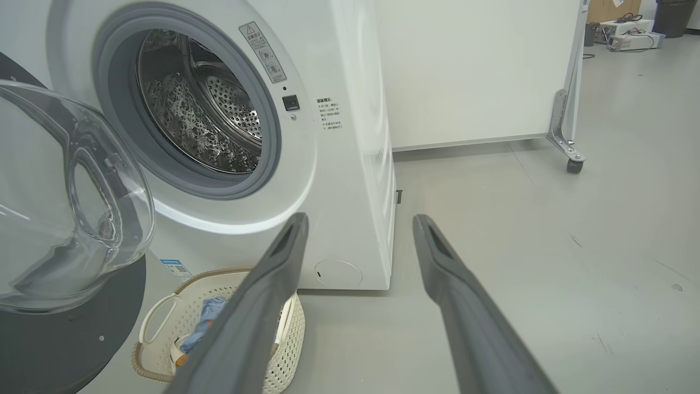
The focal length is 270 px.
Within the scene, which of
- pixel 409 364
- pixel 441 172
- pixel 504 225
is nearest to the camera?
pixel 409 364

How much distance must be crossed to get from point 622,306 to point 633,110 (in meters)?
1.026

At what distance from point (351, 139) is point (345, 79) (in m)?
0.080

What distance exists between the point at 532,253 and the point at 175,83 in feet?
3.077

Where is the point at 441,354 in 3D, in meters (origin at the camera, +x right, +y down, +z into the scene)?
(0.169, 0.284, 0.474)

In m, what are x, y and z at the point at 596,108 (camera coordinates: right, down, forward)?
(1.070, -0.368, 1.112)

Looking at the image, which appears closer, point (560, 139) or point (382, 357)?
point (382, 357)

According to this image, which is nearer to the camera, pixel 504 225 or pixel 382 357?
pixel 382 357

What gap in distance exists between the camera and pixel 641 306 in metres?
0.463

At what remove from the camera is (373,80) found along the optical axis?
0.529 m

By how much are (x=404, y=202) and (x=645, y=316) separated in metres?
0.571

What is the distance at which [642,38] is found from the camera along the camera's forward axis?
1.638 m

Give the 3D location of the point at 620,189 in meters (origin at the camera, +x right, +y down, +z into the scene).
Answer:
(0.754, -0.014, 0.709)

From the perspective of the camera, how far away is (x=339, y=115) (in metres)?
0.360

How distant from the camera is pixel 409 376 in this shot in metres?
0.457

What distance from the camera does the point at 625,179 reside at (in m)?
0.739

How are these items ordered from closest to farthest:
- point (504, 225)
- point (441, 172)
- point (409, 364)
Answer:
point (409, 364)
point (504, 225)
point (441, 172)

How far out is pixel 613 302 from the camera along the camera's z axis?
0.483 metres

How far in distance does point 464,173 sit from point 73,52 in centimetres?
97.8

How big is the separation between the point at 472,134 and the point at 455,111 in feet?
0.351

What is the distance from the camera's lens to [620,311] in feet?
1.536

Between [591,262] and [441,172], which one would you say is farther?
[441,172]

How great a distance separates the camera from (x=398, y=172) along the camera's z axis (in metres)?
1.016
